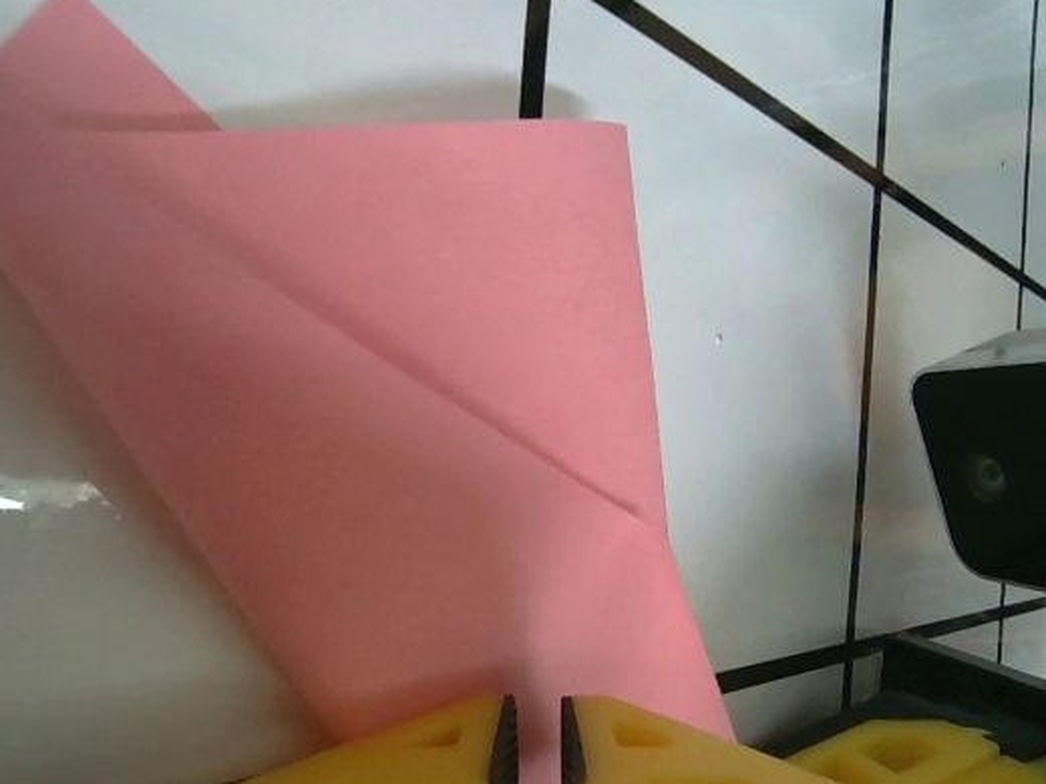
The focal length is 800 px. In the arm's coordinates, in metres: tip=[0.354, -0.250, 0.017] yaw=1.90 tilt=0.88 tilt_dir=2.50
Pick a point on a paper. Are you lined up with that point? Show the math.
Paper: pixel (411, 437)
Going straight down, the gripper lands at: (514, 721)
Offset right in the image ≈ -0.013 m
Offset up in the image ≈ 0.035 m
Image right, in the arm's axes = (cos(yaw), sin(yaw)) = (cos(1.90), sin(1.90)) = (-0.323, 0.946)
Image up, in the arm's axes = (-sin(yaw), cos(yaw)) = (-0.946, -0.323)
Move = offset right * image right + offset up * image up = -0.013 * (-0.323, 0.946) + 0.035 * (-0.946, -0.323) = (-0.029, -0.024) m
Target = tip + move = (0.354, -0.250) + (-0.029, -0.024) = (0.325, -0.274) m
Length of the move = sqrt((-0.029)^2 + (-0.024)^2) = 0.038 m
Lined up (within 0.02 m)? 0.038 >= 0.02, so no
